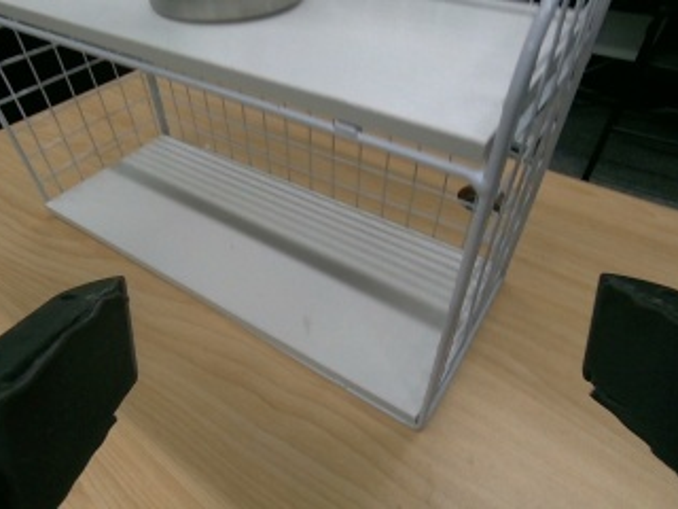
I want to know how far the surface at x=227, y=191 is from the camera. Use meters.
Approximately 0.441 m.
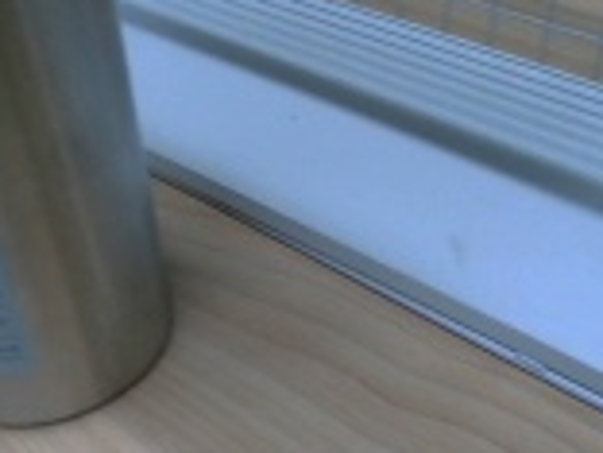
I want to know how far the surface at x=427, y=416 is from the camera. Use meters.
Approximately 0.256 m.
